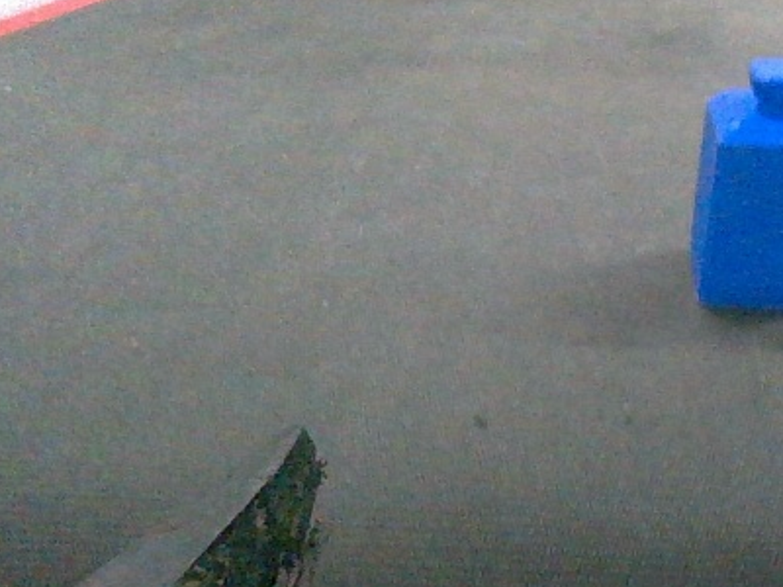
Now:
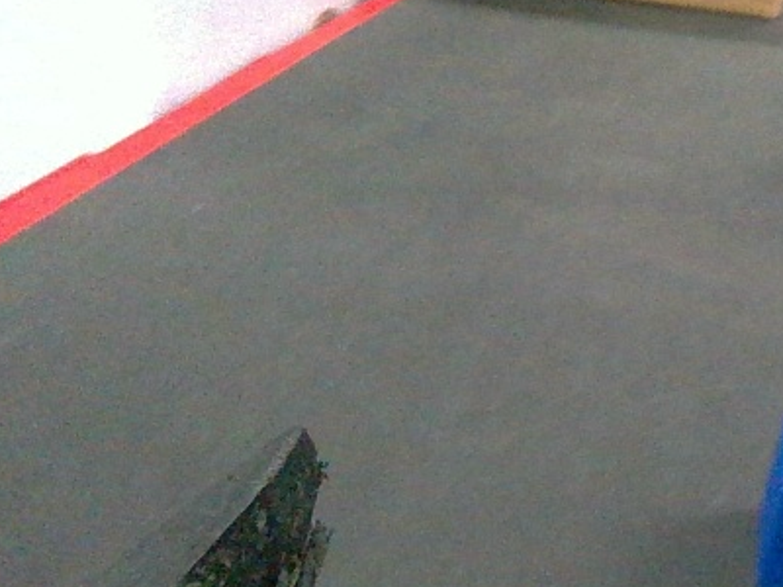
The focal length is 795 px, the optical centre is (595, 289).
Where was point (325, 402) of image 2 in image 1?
[181, 214]
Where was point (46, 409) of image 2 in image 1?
out of view
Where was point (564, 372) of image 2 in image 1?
[458, 175]
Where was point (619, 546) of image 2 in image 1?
[543, 287]
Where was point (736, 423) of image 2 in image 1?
[651, 194]
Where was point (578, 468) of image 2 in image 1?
[486, 237]
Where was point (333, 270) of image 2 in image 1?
[181, 124]
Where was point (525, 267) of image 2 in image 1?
[402, 109]
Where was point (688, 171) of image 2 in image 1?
[563, 43]
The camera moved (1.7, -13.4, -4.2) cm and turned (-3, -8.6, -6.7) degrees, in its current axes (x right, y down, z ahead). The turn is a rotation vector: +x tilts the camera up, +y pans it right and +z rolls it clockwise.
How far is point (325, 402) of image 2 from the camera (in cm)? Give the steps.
In image 1: (181, 214)
Lens distortion: small
Corrected for the turn = (181, 214) rotated by (3, 8.6, 6.7) degrees = (333, 139)
Disparity in y = 139 - 402 = -263 px
Pixels from centre = 139 - 289 = -150 px
Depth = (focal length × move down - pixels from centre × move ahead) / disparity = (795 × (-13.4) - (-150) × (-4.2)) / (-263) = (-10653 - 630) / (-263) = -11283 / (-263) = 42.9 cm
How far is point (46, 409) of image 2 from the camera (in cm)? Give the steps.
In image 1: out of view, so can't triangulate
Estimated depth ≈ 41.2 cm
